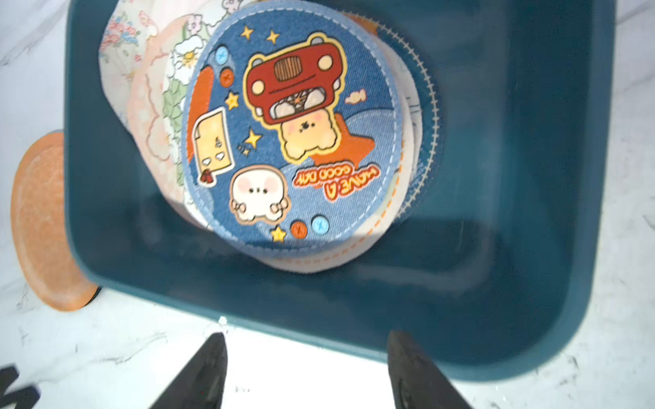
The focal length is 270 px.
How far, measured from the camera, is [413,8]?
7.69 inches

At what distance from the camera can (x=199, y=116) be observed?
0.213 m

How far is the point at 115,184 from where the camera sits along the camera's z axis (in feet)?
0.812

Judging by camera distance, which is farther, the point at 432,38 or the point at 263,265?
the point at 263,265

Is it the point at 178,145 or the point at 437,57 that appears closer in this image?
the point at 437,57

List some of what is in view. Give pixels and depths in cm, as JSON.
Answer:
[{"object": "box", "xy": [528, 167], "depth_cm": 16.1}, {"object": "blue coaster", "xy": [292, 125], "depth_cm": 19.1}]

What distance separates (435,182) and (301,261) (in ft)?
0.376

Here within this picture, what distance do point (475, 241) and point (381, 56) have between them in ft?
0.431

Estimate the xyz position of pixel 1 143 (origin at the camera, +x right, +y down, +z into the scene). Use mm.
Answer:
(-496, -86, 364)

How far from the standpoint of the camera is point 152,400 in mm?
293

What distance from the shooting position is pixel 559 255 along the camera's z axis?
129 millimetres

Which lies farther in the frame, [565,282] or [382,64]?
[382,64]

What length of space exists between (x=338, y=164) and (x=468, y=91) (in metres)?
0.099

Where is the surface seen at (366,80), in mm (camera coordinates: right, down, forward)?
(26, -78, 180)

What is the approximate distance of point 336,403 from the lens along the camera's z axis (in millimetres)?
232

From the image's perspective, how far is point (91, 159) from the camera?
0.740ft

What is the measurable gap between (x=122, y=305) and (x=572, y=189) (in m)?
0.409

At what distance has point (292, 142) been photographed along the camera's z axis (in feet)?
0.633
